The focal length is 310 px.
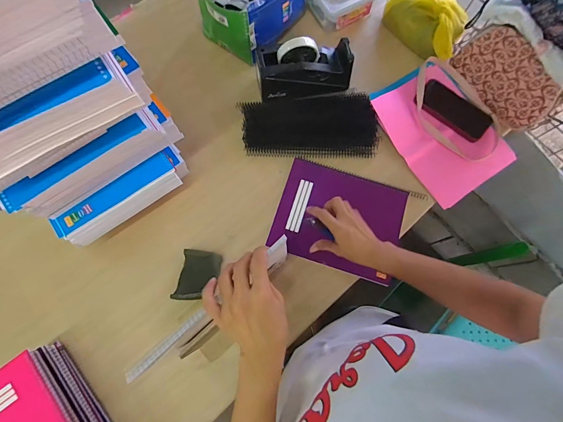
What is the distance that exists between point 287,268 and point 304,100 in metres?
0.375

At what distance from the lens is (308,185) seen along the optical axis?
644mm

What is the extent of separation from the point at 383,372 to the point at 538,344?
0.110 metres

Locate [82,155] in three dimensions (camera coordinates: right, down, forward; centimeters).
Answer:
(-27.3, -7.5, 41.9)

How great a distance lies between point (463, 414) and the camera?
19.5 cm

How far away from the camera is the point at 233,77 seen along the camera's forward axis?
0.794 metres

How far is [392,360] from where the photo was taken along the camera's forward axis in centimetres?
24.3

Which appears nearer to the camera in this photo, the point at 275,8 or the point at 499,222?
the point at 275,8

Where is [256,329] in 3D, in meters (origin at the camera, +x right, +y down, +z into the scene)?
(-0.029, 0.135, 0.347)

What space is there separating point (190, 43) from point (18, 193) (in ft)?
1.721

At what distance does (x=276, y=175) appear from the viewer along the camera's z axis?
0.664 m

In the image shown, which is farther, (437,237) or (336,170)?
(437,237)

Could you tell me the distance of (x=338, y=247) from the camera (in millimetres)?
537

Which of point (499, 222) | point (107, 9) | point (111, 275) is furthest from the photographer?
point (107, 9)

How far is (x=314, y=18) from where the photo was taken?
0.774 metres

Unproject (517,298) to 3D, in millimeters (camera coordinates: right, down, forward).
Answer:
(291, 108, 377)

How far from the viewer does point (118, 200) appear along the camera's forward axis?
0.516 m

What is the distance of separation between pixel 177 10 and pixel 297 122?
1.263 feet

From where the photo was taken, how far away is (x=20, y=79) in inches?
10.88

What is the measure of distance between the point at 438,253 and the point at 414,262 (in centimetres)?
109.4

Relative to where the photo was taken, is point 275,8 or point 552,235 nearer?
point 275,8

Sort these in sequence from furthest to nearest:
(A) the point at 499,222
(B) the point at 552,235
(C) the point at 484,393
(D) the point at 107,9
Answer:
(D) the point at 107,9 > (A) the point at 499,222 > (B) the point at 552,235 > (C) the point at 484,393

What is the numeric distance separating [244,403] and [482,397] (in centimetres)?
25.0
